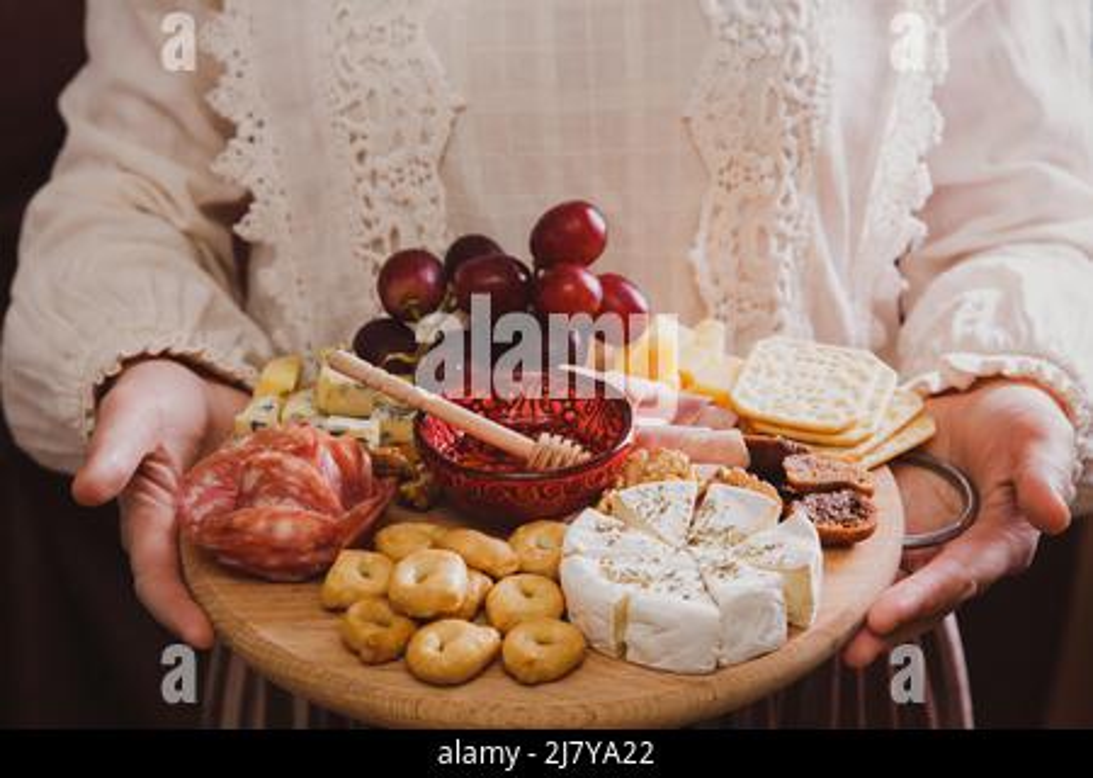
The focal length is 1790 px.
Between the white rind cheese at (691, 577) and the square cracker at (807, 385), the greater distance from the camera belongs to the square cracker.
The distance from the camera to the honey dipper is 32.6 in.
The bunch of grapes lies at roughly 34.8 in from the camera.
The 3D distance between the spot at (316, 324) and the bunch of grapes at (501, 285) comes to 6.5 in.
